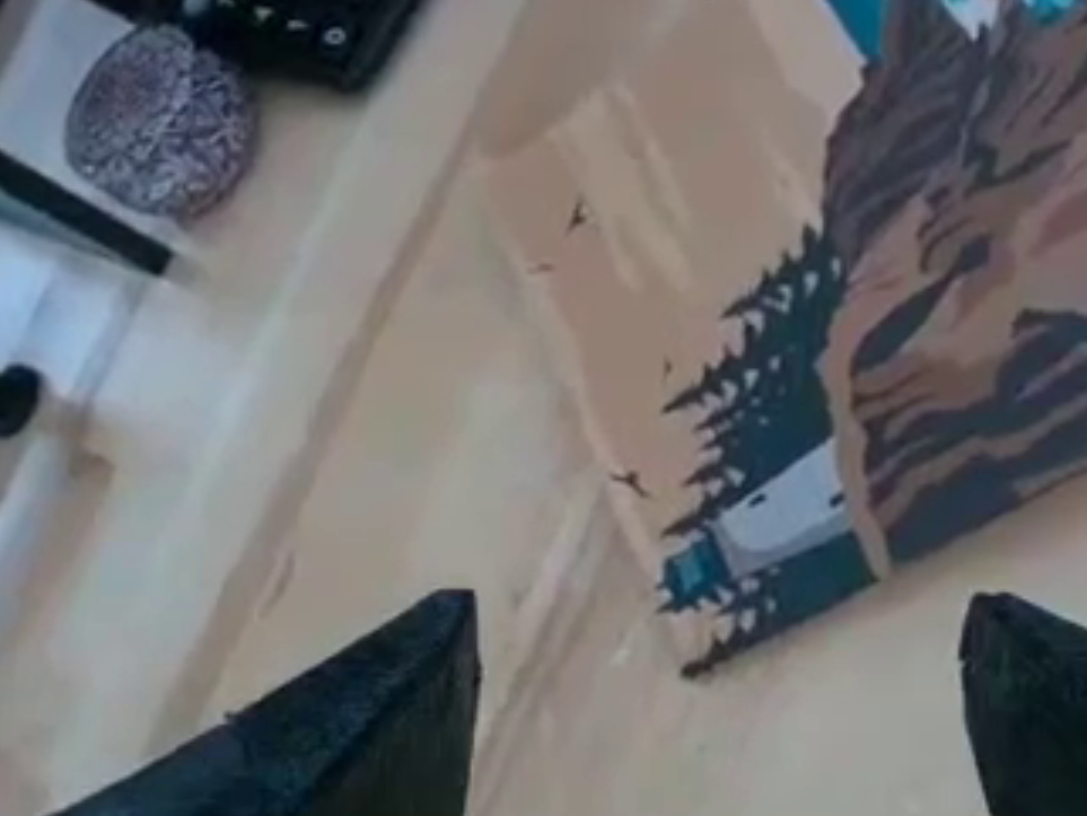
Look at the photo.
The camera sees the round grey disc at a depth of 36.5cm.
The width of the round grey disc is 6.4cm.
